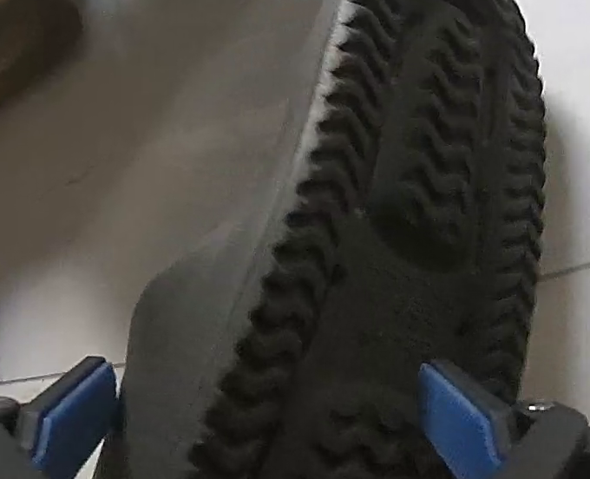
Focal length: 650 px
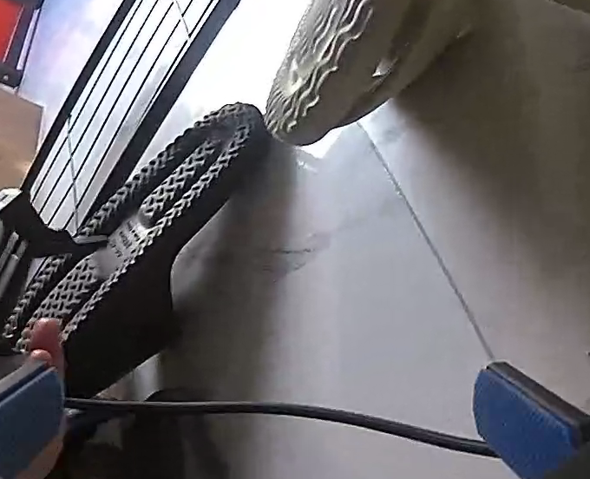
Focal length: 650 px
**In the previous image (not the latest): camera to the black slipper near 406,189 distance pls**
roughly 149 millimetres

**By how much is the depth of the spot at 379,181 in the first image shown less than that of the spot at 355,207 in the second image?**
202 millimetres

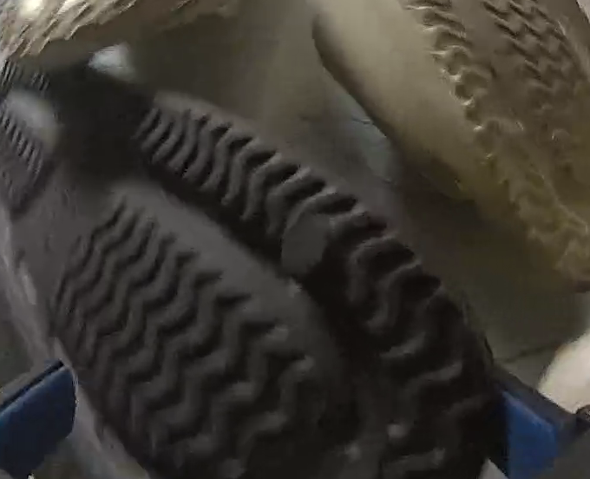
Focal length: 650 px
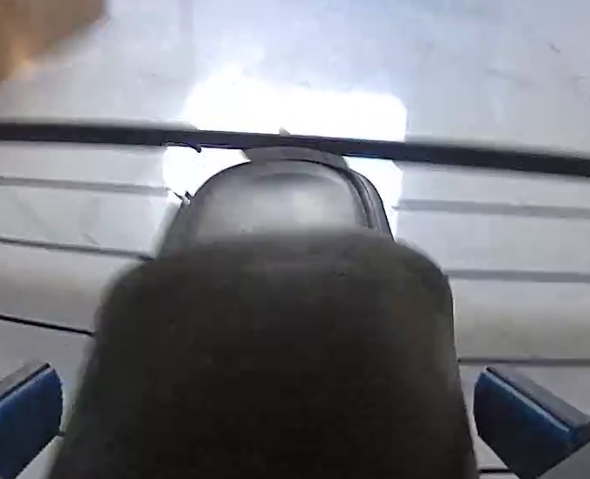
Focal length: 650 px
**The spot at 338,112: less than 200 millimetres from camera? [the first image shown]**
yes

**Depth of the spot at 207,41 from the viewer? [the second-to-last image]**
roughly 309 millimetres

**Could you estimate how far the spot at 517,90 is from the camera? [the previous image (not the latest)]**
roughly 169 millimetres

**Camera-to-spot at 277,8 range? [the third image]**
roughly 308 millimetres

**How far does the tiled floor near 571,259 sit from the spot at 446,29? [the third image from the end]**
roughly 128 millimetres

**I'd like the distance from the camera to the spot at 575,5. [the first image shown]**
roughly 248 millimetres

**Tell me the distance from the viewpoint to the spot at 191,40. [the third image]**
roughly 311 millimetres

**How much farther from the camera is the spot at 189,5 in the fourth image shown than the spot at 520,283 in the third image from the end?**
628 millimetres

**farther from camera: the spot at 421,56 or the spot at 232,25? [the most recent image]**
the spot at 232,25

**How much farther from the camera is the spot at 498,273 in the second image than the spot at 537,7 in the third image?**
69 millimetres

